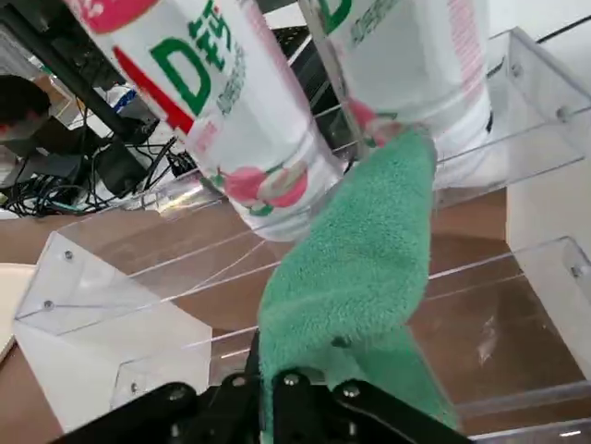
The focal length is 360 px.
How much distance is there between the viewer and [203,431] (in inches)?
3.10

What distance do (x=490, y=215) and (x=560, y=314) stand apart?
130mm

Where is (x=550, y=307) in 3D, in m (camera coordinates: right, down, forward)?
(0.205, 0.068, 0.286)

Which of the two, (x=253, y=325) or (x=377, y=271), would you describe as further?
(x=253, y=325)

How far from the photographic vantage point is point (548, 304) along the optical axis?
0.954 ft

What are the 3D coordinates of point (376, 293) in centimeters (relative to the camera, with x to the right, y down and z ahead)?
(2.9, 2.5, 13.0)

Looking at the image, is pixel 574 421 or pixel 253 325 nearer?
pixel 574 421

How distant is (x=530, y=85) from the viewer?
0.185m

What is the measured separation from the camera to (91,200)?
76.4 cm

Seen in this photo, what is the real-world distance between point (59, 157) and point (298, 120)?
90.9 centimetres

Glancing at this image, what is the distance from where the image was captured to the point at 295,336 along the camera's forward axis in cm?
12.6

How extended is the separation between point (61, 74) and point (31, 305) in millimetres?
744

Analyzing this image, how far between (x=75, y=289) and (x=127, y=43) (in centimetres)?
22.5

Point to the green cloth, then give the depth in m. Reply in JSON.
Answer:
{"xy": [355, 268], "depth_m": 0.134}

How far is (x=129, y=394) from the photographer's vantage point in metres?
0.292

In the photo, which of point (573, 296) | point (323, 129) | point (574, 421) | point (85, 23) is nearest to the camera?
point (85, 23)

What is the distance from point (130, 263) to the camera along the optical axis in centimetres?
30.8

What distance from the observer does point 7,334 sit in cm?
60.8
